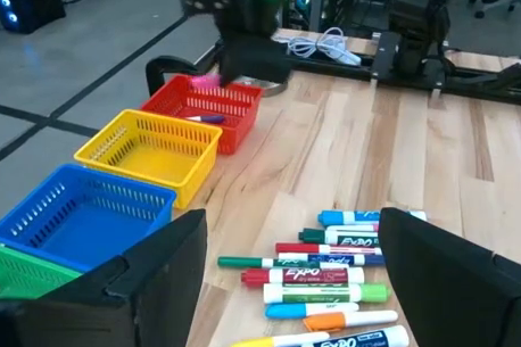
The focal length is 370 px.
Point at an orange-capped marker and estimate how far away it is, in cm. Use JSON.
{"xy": [332, 322], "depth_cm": 33.4}
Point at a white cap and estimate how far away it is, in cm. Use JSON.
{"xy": [398, 339], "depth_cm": 31.6}
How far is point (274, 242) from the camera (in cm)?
41.3
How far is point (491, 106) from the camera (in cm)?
61.5
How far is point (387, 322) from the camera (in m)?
0.34
